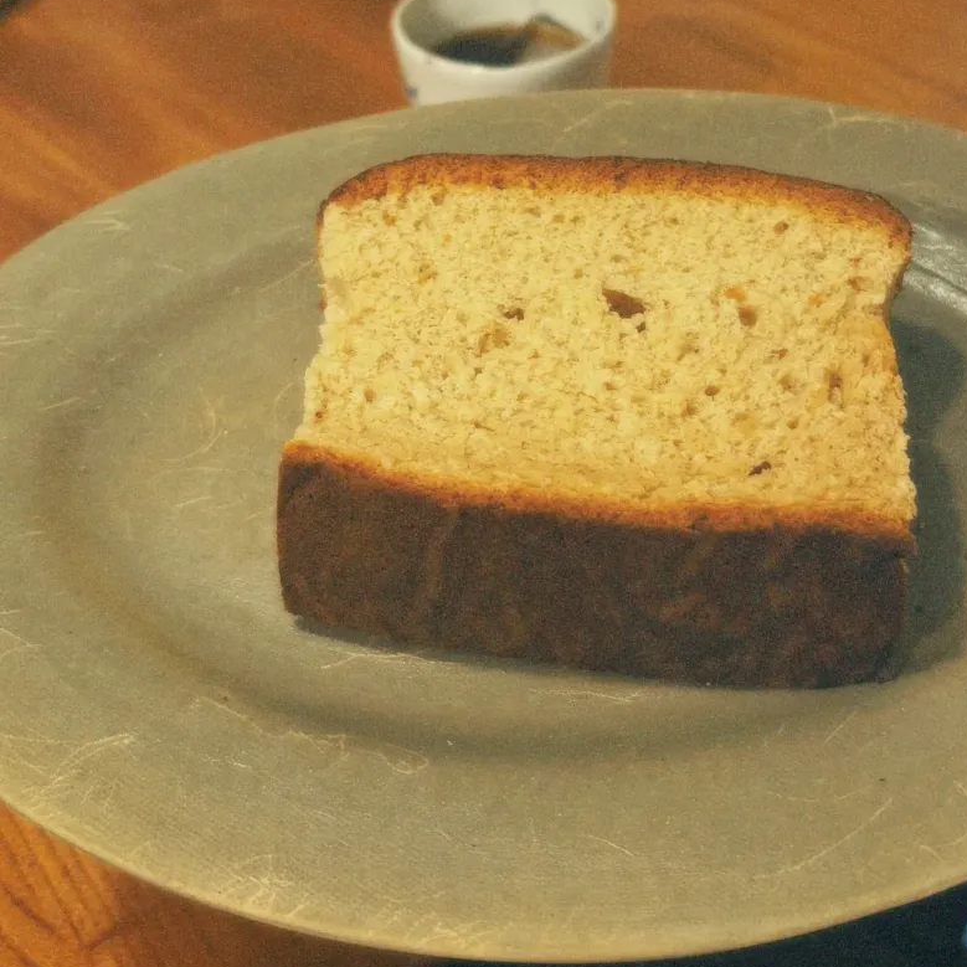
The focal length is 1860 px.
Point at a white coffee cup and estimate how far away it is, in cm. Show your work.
Pixel: (502, 9)
Endpoints: (394, 41), (615, 19)
Apparent size = √((615 - 394)² + (41 - 19)²) = 222 px
Physical size ≈ 8.7 cm
Distance = focal length · physical size / apparent size = 1860 · 8.7 / 222 = 72.9 cm
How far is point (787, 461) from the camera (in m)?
0.59
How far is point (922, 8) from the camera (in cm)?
81.9
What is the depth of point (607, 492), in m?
0.58
